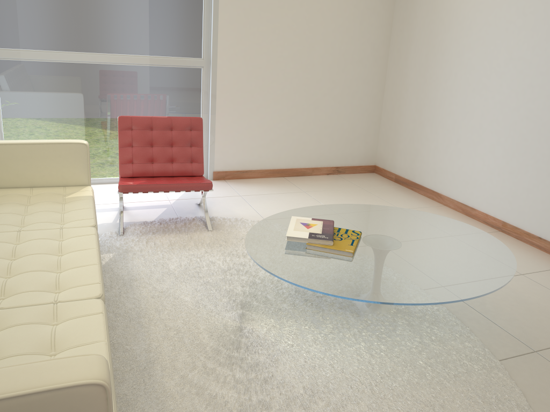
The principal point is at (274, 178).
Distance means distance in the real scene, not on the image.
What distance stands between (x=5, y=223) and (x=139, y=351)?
102 cm

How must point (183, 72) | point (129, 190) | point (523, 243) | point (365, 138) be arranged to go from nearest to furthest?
point (129, 190), point (523, 243), point (183, 72), point (365, 138)

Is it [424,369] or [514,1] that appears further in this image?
[514,1]

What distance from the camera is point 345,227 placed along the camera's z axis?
289 cm

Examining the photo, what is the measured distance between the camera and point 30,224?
8.41ft

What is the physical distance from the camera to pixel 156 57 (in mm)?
4655

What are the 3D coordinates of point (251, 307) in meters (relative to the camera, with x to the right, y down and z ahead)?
(-0.13, 0.73, 2.68)

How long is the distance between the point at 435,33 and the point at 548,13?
1.27 metres

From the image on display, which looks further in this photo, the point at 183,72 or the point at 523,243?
the point at 183,72

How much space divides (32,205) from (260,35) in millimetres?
2964

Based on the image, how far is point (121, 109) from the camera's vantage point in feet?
15.3

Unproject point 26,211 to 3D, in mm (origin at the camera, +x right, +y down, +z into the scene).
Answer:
(-1438, 192, 2747)

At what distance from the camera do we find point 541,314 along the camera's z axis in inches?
111

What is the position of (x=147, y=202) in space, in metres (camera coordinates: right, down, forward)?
(-1.16, 0.22, 4.33)

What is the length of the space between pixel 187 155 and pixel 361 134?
97.1 inches

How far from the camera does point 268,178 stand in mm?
5367

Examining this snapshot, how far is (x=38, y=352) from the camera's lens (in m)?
1.55

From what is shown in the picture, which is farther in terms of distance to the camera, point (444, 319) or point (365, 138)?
point (365, 138)

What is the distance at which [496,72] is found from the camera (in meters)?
4.13

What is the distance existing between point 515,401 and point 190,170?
2831 millimetres

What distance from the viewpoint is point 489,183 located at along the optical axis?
4258mm

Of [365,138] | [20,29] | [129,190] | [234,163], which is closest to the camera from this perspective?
[129,190]

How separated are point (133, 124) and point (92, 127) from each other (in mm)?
938
